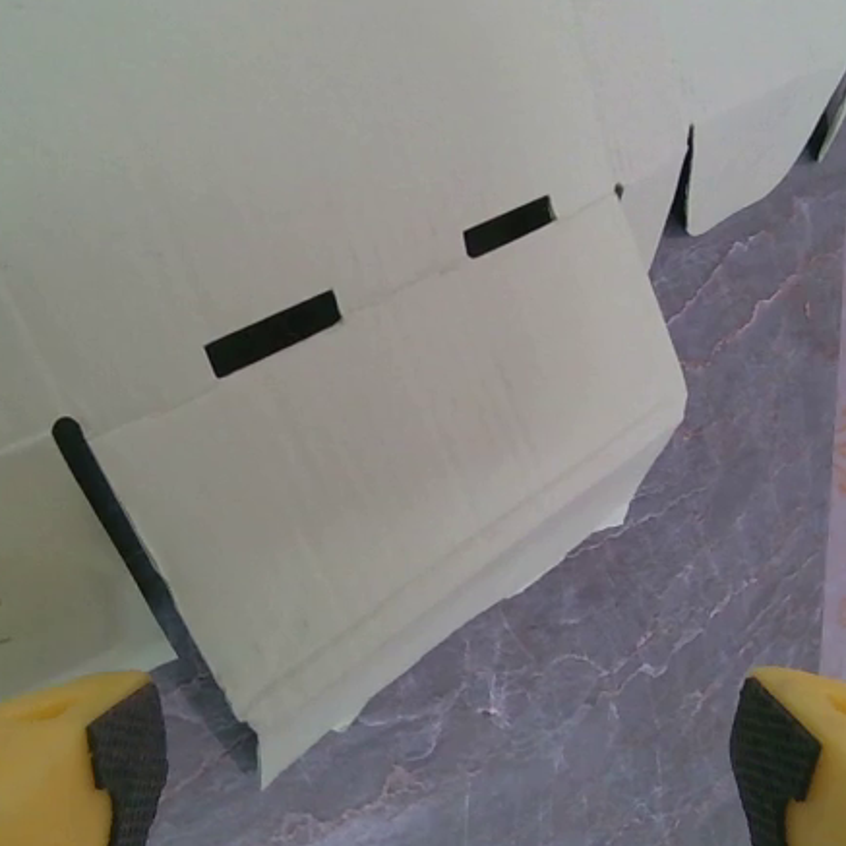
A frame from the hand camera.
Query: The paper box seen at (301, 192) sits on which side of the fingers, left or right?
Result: Left for the paper box seen at (301, 192).
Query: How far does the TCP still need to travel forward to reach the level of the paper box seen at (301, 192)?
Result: 3.4 cm.
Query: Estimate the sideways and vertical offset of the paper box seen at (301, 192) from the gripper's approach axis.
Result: The gripper should go 1.9 cm to the left and 5.6 cm up.
